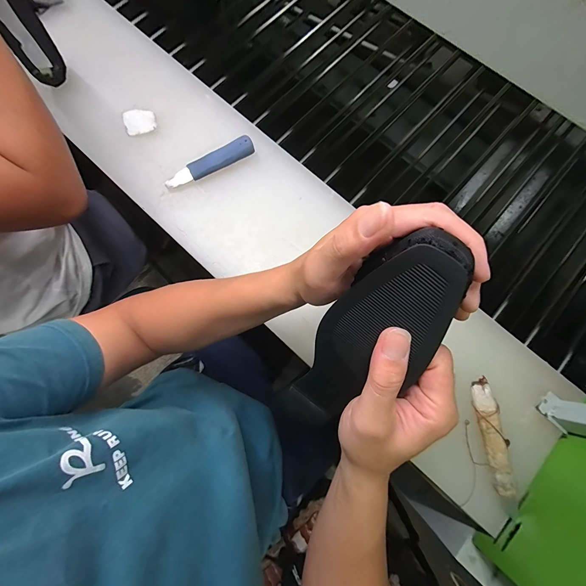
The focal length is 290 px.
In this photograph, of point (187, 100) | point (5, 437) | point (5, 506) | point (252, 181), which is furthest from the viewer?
point (187, 100)

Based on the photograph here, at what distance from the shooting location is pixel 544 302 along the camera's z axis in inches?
19.07

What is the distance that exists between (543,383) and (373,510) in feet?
1.11

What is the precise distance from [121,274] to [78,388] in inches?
16.77

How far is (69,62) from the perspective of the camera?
0.51m

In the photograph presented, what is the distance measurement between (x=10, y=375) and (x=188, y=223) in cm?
30.4

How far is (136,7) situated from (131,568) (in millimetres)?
962

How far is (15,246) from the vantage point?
459 millimetres

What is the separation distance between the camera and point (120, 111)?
0.50 meters

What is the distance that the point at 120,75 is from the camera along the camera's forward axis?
0.52 m

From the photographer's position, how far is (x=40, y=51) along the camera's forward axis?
0.46 metres

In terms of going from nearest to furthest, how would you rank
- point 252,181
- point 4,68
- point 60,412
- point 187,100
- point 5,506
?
point 5,506, point 60,412, point 4,68, point 252,181, point 187,100

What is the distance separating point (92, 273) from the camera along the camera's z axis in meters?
0.58

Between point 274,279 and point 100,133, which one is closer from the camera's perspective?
point 274,279

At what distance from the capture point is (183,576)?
0.702 ft

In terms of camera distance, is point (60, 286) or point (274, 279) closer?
point (274, 279)

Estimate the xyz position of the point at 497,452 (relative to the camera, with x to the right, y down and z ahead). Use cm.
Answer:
(26.9, 21.0, 37.9)

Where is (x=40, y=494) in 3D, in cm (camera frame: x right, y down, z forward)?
(-16.8, 13.4, 19.2)

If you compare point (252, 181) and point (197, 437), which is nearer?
point (197, 437)

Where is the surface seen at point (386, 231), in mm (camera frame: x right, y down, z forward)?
(51, -33, 157)

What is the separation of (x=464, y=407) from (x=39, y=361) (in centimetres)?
49.9

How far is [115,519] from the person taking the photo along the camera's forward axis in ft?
0.72

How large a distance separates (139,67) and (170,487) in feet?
2.25
